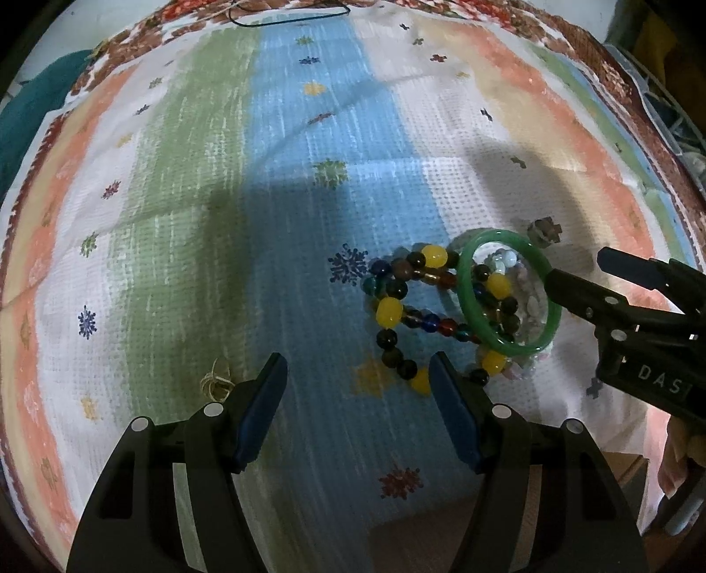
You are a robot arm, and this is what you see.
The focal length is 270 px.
The 3D distance between the point at 536,439 and the striped cloth at 220,198 comes to 0.196 m.
The 3D distance between the point at 200,152 and the point at 415,389 comes to 0.210 m.
The 3D distance between the point at 477,202 and the point at 426,340 comes to 0.094 m.
The 3D distance between the point at 303,139 and the point at 556,192 comes to 0.197 m.
